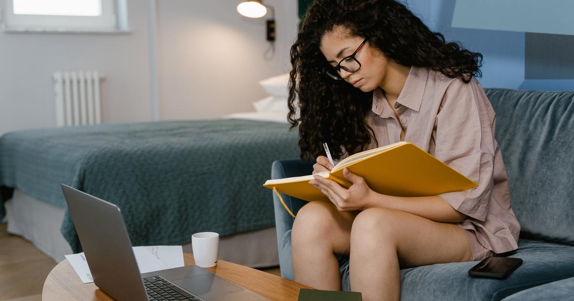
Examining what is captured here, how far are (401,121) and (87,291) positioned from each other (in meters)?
0.83

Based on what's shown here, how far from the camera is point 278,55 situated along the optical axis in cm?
461

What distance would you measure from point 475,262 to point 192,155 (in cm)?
127

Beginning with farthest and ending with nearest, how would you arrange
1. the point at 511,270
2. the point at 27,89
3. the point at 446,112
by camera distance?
the point at 27,89 > the point at 446,112 > the point at 511,270

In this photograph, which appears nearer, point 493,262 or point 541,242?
point 493,262

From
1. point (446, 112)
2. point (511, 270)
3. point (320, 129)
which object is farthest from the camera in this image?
point (320, 129)

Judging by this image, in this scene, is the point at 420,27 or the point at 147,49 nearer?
the point at 420,27

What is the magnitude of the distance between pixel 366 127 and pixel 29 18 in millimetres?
2970

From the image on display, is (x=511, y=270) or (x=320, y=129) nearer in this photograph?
(x=511, y=270)

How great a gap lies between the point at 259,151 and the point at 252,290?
4.30 feet

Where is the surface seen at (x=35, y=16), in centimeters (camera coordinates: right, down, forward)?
(-165, -88, 366)

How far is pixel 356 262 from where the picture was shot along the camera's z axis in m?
1.10

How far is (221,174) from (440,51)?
110 centimetres

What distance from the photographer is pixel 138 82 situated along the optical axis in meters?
4.01

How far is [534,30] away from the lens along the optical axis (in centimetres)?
167

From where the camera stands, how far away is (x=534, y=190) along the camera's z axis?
141cm

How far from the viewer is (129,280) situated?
0.85 m

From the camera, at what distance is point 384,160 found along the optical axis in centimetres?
106

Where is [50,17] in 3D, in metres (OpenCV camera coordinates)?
(-1.57, -0.89, 3.71)

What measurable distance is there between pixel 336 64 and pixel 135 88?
9.59ft

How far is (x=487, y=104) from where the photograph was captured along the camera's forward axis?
4.26 feet

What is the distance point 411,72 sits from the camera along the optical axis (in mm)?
1337

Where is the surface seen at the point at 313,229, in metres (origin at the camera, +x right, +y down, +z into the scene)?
(0.06, 0.17, 1.22)
